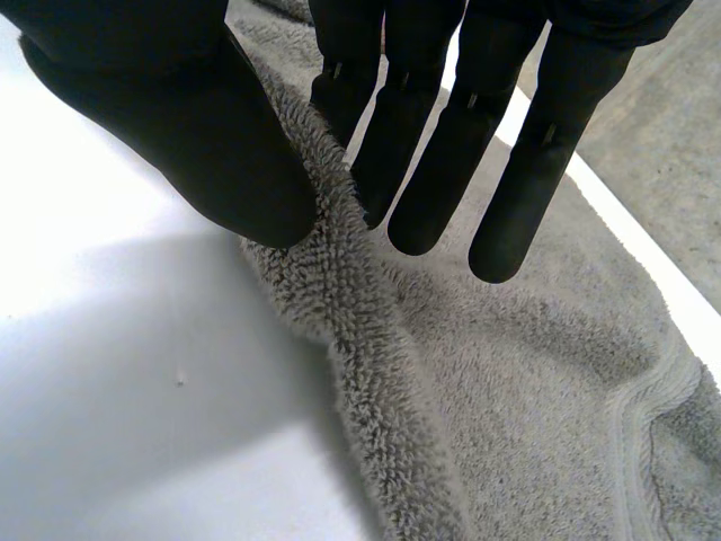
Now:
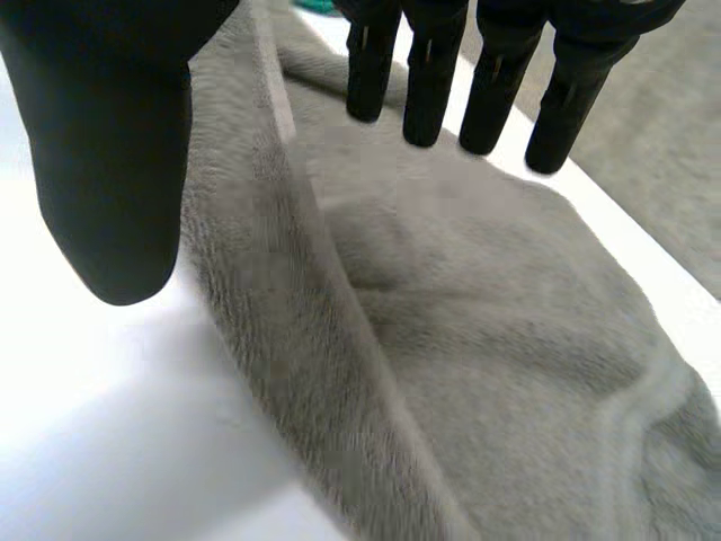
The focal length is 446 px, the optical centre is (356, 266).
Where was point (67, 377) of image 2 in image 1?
out of view
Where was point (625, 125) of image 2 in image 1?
[631, 116]
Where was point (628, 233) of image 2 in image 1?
[625, 227]
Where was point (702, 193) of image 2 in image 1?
[703, 191]
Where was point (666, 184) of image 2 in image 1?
[667, 180]
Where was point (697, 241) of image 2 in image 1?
[693, 240]
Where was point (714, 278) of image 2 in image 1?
[707, 279]
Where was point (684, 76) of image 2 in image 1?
[697, 68]
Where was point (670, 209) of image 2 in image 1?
[669, 205]
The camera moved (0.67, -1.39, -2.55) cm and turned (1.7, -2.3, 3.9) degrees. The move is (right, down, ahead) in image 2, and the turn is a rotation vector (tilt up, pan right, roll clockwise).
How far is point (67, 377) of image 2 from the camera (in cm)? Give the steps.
Same point in image 1: out of view, so can't triangulate
Depth ~ 14.0 cm
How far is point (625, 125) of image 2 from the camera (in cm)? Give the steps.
Same point in image 1: (631, 116)
Lens distortion: small
Without the rotation = (631, 116) rotated by (-1.7, 2.3, -3.9) degrees = (643, 108)
Parallax in x = 643 - 625 = 18 px
Pixels from centre = 643 - 356 = 287 px
Depth = (focal length * move right - pixels from centre * move ahead) / parallax = (446 * 0.67 - 287 * (-2.55)) / 18 = (298.82 - (-731.85)) / 18 = 1030.67 / 18 = 57.3 cm
